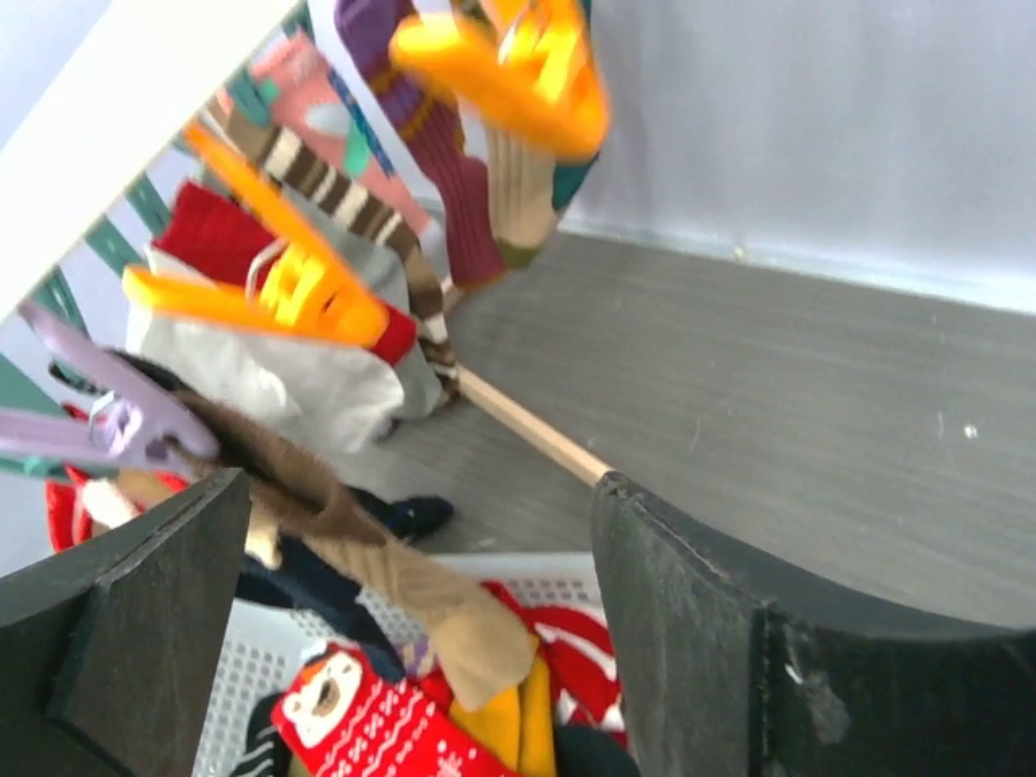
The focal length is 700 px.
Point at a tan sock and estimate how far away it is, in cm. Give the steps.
Pixel: (525, 217)
Endpoints: (488, 196), (550, 193)
Apparent size = √((550 - 488)² + (196 - 193)²) = 62 px
True size ≈ 4.6 cm
Distance = focal length · true size / apparent size = 700 · 4.6 / 62 = 51.9 cm
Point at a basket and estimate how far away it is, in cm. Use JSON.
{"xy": [549, 578], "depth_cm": 44.2}
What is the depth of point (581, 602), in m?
0.445
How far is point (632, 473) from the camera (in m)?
0.561
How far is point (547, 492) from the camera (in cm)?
58.2
